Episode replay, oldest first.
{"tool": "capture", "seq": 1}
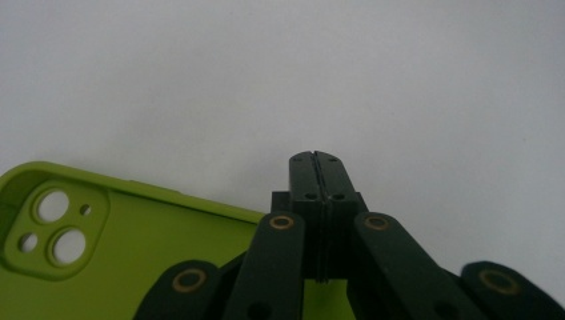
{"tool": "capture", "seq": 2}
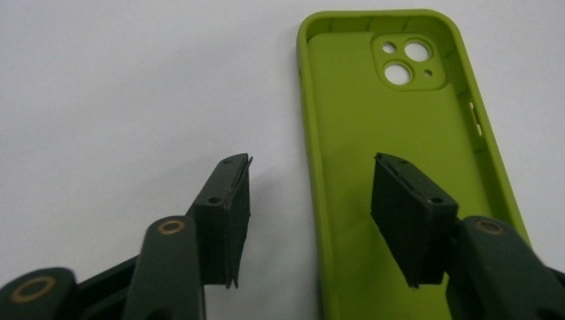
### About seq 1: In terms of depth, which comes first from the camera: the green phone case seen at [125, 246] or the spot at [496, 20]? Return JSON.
{"answer": "green phone case seen at [125, 246]"}

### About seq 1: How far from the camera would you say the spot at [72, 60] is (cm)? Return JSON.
{"answer_cm": 13.6}

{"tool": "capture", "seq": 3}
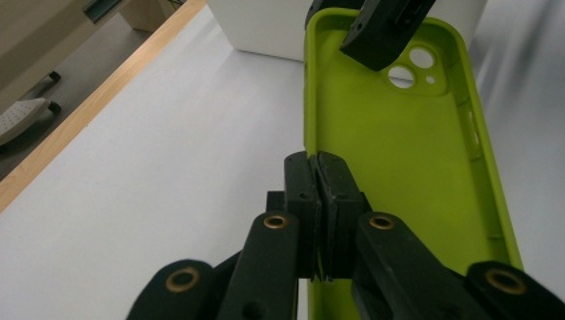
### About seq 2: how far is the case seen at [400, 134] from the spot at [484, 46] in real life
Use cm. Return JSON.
{"answer_cm": 7.3}

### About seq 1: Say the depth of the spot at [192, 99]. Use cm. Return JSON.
{"answer_cm": 13.1}

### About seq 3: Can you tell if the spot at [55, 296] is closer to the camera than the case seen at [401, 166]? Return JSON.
{"answer": false}

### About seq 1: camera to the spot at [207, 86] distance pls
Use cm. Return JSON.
{"answer_cm": 13.3}

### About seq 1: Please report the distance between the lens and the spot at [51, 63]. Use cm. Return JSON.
{"answer_cm": 13.5}

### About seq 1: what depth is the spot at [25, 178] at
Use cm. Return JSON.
{"answer_cm": 11.2}

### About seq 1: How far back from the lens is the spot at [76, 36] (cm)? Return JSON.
{"answer_cm": 14.0}

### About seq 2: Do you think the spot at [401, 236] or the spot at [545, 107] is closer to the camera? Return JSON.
{"answer": "spot at [401, 236]"}

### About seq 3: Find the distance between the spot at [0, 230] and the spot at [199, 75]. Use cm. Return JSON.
{"answer_cm": 28.2}

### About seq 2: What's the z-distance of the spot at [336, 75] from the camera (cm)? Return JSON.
{"answer_cm": 13.6}

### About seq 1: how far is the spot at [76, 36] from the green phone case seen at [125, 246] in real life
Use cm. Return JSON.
{"answer_cm": 10.6}

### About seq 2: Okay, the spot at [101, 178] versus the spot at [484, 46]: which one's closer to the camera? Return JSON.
{"answer": "spot at [101, 178]"}

